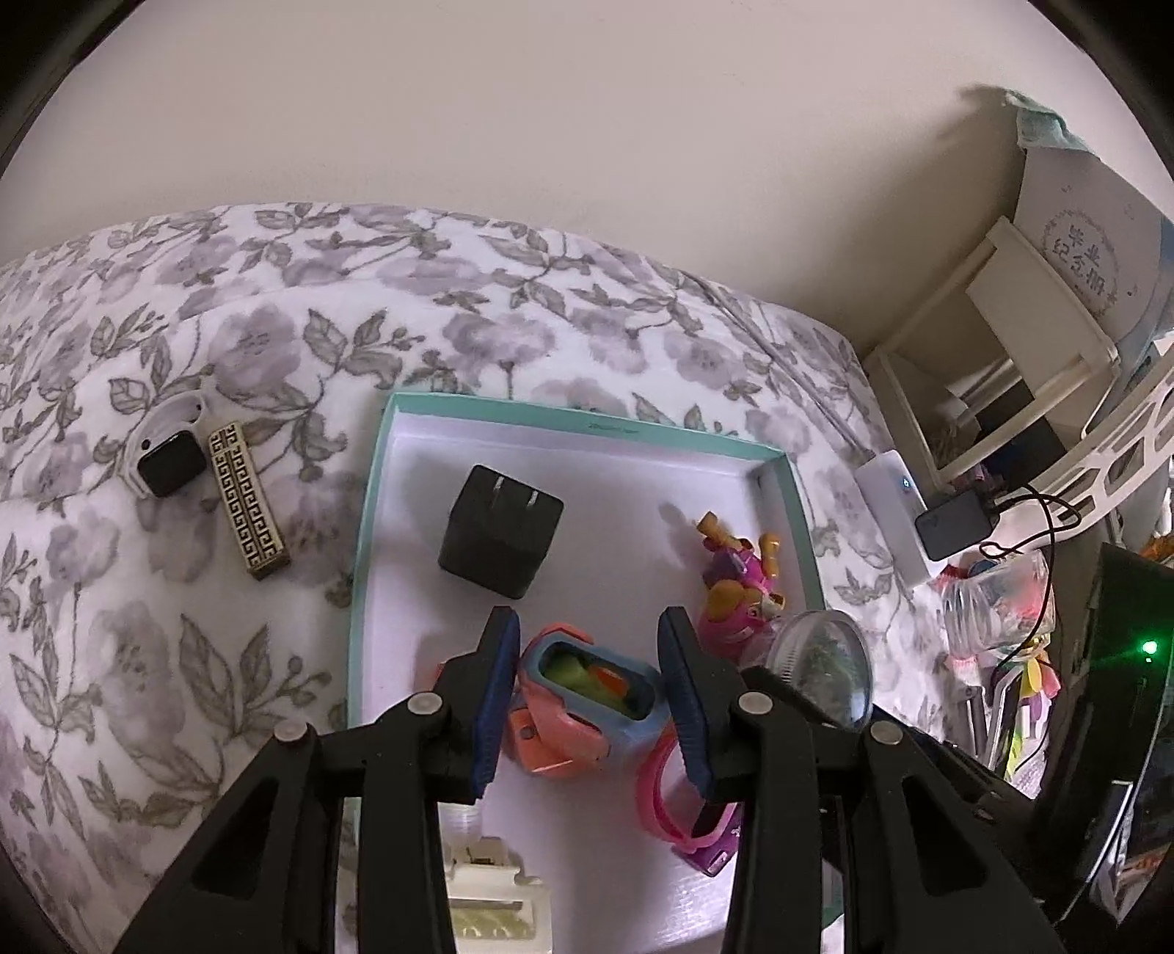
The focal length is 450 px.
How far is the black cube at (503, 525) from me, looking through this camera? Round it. 6 inches.
